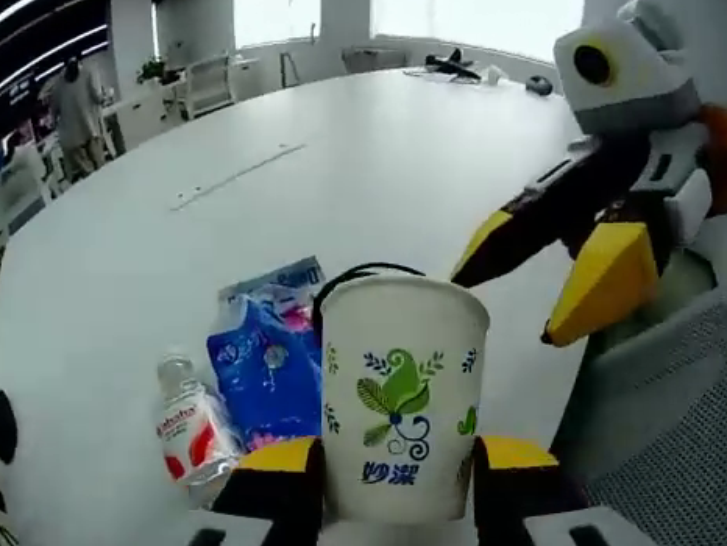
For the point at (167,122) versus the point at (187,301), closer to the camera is the point at (187,301).
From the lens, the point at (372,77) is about 49.7 in away.
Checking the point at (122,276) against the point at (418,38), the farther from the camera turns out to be the point at (418,38).
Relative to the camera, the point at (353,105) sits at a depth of 33.7 in.
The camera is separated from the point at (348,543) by 6.1 in.
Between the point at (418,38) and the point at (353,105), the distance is 81.9 in.
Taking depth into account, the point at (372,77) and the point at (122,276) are 51.1 in apart.
